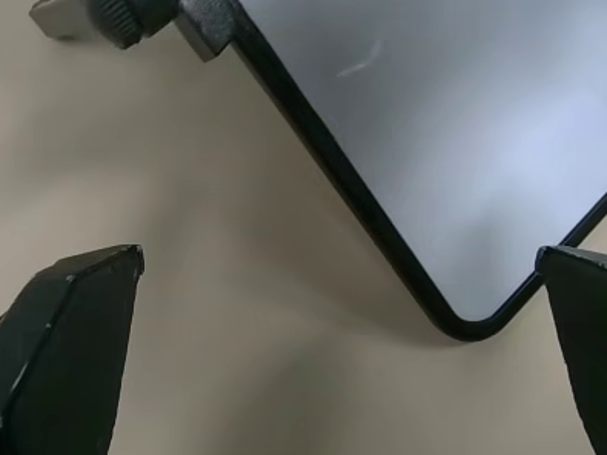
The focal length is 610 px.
Query: How far away does the spot at <232, 271> sit from the point where this was shot, in m? Round it.
Result: 0.13 m
Query: Length of the straight line joining the spot at <583, 49> and the spot at <577, 331>, in m? Round it.
Result: 0.08 m
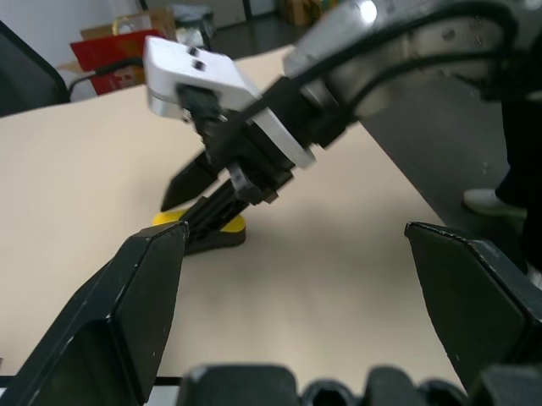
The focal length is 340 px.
Query: How far away does the spot at <167, 190> sit from the point where this was shot, in m? Round it.
Result: 0.27 m
Query: Length of the straight line joining the spot at <124, 357> and the spot at <223, 239>, in m? Round it.
Result: 0.19 m
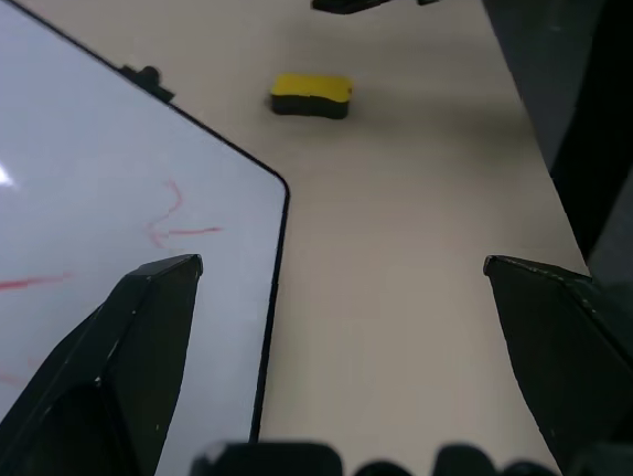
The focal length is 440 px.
Query: How far away does the spot at <171, 311> sit from the point where this was shot, in m? Round it.
Result: 0.08 m
Query: Length of the straight line joining the spot at <311, 104> and the spot at <250, 286>, in m? Round it.
Result: 0.18 m
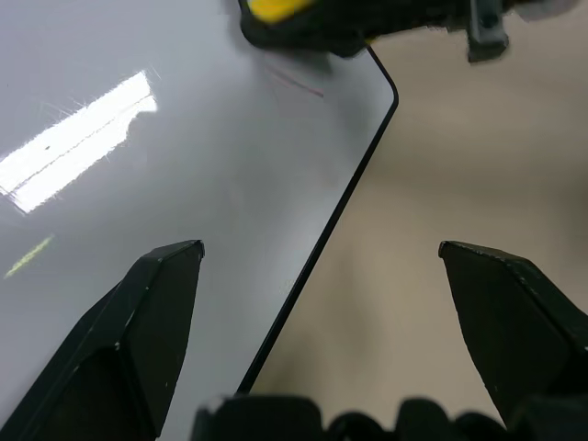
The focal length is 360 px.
Query: How far away does the spot at <329, 374> sit from the point where this was shot, in m? Round it.
Result: 0.15 m
Query: Length of the straight line joining the spot at <137, 286> and the spot at <351, 370>, in m? Round it.
Result: 0.11 m
